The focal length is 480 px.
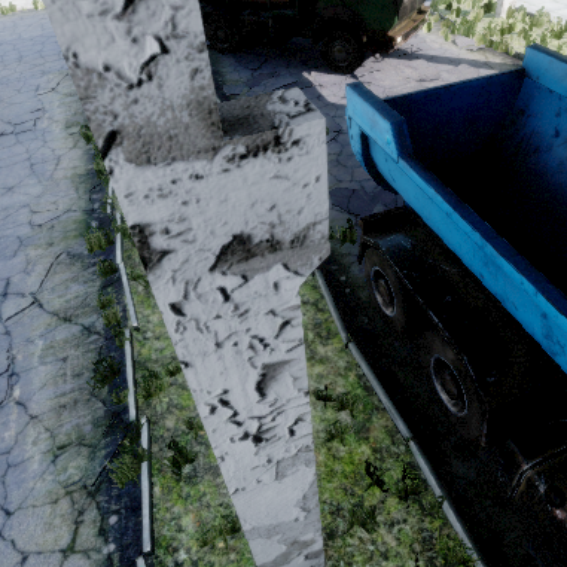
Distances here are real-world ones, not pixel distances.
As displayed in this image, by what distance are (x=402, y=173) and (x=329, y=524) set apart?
151 inches

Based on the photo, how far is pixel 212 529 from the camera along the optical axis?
5509 millimetres

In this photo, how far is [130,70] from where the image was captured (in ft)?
4.34

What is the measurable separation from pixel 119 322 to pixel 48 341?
3.44ft

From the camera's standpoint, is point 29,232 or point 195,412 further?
point 29,232

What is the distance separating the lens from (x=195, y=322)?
2.13 metres

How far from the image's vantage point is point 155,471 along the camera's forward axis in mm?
5990

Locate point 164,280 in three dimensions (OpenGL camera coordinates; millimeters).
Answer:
(-463, 28, -1914)

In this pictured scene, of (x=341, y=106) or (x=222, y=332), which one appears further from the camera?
(x=341, y=106)

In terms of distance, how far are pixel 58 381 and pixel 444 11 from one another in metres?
17.9

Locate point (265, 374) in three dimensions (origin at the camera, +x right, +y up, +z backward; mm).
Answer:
(-86, -449, -2579)

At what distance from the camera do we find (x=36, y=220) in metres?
9.48

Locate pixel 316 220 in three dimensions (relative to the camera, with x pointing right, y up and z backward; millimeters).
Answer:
(139, 272, -1956)

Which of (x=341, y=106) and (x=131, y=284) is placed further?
(x=341, y=106)

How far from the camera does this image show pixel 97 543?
554 cm

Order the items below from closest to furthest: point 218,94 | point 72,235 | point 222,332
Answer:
point 222,332 < point 72,235 < point 218,94

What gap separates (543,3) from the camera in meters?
16.6

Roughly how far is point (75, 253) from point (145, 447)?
13.9 ft

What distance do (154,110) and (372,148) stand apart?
4.62m

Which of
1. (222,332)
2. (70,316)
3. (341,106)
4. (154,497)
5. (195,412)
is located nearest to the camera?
(222,332)

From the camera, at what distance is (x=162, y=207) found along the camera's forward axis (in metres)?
1.68

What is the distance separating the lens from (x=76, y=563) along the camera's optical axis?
5441mm

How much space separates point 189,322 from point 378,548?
13.8ft
